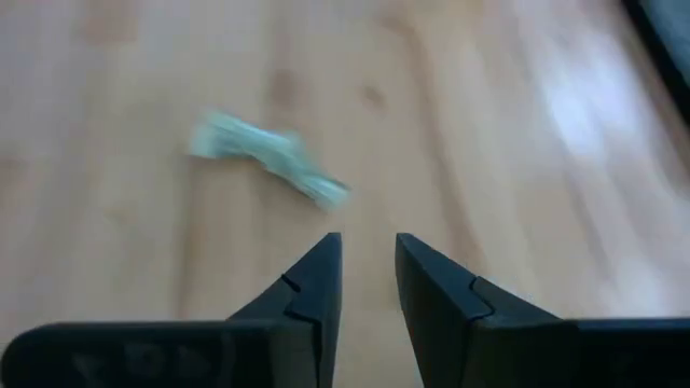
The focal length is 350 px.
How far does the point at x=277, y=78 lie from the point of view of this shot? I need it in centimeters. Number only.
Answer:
25.1
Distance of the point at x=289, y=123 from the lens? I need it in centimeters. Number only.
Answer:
23.8
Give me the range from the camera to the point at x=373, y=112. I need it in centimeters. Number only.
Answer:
25.3
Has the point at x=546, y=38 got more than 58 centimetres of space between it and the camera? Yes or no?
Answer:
No
